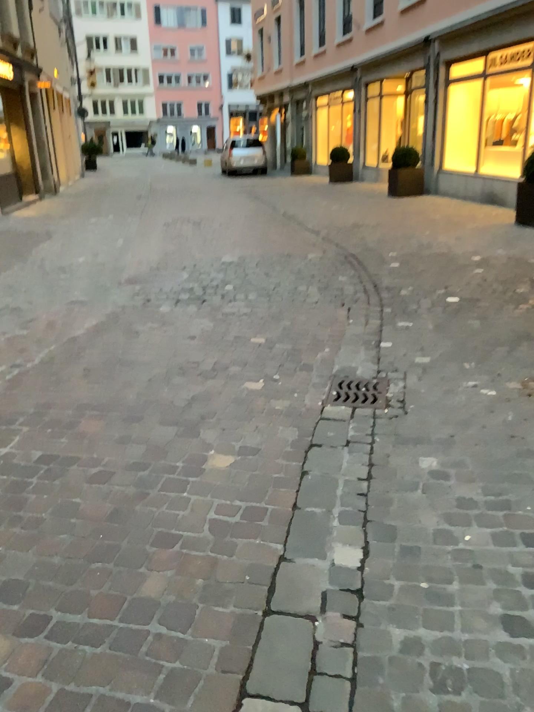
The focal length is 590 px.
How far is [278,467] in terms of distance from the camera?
8.18 feet

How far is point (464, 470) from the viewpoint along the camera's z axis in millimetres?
2416

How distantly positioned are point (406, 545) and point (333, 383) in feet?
4.78

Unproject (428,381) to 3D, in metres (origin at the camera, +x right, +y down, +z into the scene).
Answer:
(0.93, 0.19, 3.37)

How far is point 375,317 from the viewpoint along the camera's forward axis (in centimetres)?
448

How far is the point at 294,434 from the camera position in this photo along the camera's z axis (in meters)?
2.78

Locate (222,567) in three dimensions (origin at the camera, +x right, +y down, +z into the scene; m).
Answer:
(-0.14, 0.70, 1.90)

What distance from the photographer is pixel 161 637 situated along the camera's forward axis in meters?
1.61

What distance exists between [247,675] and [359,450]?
49.6 inches

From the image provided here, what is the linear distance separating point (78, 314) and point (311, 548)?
3346 millimetres

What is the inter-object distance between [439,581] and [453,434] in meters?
1.03

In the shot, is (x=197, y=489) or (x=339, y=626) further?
(x=197, y=489)

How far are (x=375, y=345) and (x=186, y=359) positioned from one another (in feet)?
4.17

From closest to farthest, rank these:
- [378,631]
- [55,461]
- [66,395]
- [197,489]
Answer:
[378,631], [197,489], [55,461], [66,395]

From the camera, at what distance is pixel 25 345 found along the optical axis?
4.18m

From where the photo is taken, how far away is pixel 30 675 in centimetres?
151

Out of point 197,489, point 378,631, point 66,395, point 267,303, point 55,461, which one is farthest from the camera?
point 267,303

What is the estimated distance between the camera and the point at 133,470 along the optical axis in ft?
8.14

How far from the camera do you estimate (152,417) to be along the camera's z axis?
116 inches

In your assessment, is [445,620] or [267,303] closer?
[445,620]

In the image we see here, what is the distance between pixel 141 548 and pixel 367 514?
82 cm

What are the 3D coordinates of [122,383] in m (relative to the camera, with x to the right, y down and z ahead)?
(-0.82, 0.20, 3.39)

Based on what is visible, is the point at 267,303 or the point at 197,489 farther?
the point at 267,303
